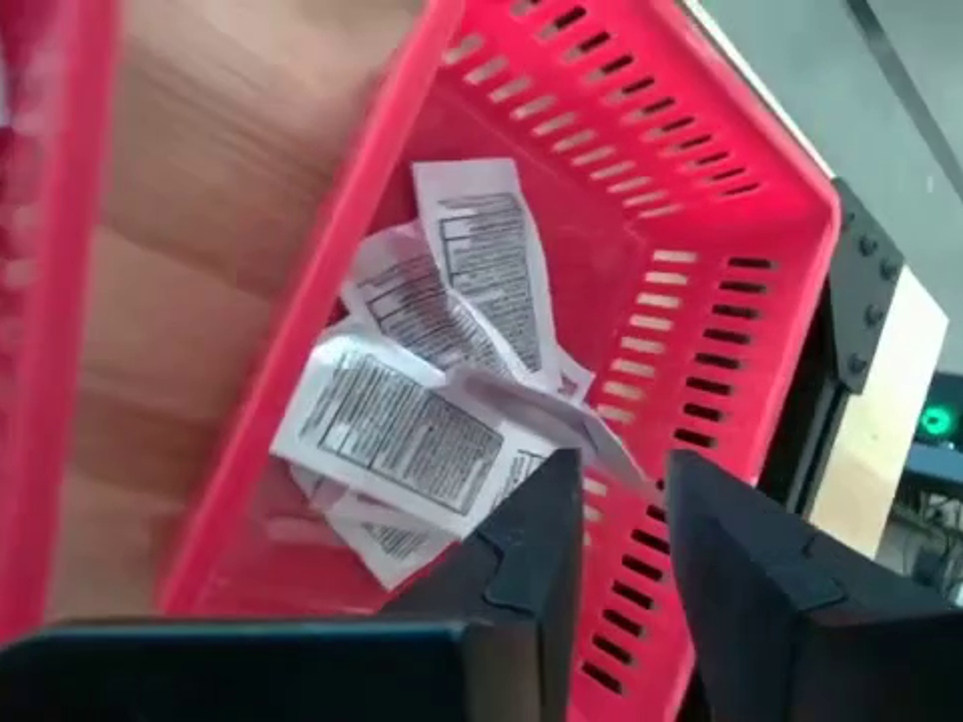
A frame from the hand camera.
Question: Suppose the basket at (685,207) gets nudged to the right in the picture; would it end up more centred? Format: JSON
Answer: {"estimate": "no"}

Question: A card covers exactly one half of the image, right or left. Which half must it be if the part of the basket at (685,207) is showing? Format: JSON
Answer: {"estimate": "left"}

